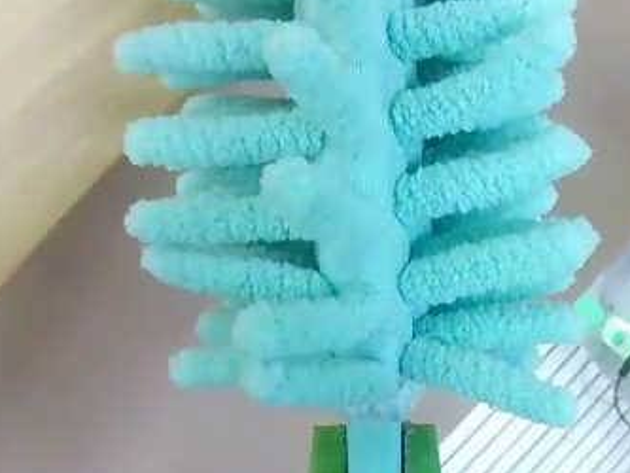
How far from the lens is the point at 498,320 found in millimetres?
113

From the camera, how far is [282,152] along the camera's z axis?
10.5 cm

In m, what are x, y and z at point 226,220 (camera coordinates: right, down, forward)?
(-0.015, -0.003, 0.112)

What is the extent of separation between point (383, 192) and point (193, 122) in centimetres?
3.3

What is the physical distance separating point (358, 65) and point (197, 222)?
0.122ft

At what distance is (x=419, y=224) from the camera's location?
0.110 m

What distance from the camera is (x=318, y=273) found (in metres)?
0.111

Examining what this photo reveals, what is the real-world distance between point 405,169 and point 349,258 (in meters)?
0.017

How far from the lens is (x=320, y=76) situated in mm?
96

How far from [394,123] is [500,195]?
2.1 cm

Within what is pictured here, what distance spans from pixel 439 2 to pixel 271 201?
0.140 feet

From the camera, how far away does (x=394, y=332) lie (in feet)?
0.367

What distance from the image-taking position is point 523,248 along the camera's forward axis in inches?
4.28

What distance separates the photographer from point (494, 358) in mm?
113

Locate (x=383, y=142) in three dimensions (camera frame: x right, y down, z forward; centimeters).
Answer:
(1.0, -1.4, 10.4)

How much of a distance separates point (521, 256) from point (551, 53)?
33 millimetres

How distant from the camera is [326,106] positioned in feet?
0.322

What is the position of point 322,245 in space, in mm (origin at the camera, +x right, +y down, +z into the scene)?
(1, 1, 105)
